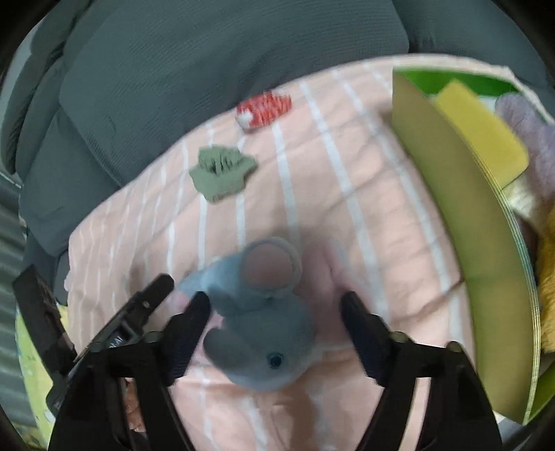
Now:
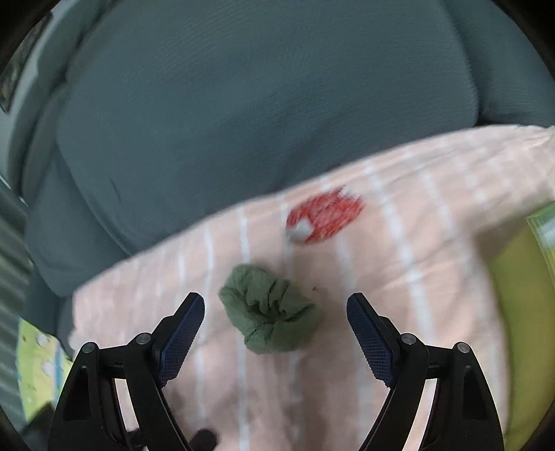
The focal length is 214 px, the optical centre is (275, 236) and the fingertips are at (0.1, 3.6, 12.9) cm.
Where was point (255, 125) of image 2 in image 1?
[217, 61]
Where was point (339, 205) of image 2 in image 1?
[272, 100]
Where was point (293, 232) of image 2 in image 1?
[239, 119]
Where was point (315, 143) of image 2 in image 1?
[258, 70]
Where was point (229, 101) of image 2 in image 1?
[199, 47]
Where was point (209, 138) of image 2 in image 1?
[185, 74]
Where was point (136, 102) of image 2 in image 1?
[132, 56]
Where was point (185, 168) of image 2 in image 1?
[169, 97]
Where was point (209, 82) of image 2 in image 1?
[185, 36]
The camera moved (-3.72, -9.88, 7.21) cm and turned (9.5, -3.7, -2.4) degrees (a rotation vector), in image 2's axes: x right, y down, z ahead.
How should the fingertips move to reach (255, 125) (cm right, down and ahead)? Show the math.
Same point in image 1: (217, 61)
Lens distortion: too large to triangulate
Depth ≈ 18.0 cm
Right of the camera ≈ -1.9 cm
Down from the camera ≈ -10.4 cm
Offset = (right, down, depth) - fingertips = (-1.9, -10.4, 18.0) - (0.1, 3.6, 12.9) = (-2.0, -14.0, 5.1) cm
Would closing now pinch that exact spot? no
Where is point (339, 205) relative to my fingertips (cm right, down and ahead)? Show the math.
Same point in image 1: (272, 100)
Lens distortion: too large to triangulate
Depth ≈ 17.3 cm
Right of the camera ≈ 5.4 cm
Down from the camera ≈ -2.7 cm
Offset = (right, down, depth) - fingertips = (5.4, -2.7, 17.3) - (0.1, 3.6, 12.9) = (5.3, -6.3, 4.4) cm
Would closing now pinch that exact spot? no
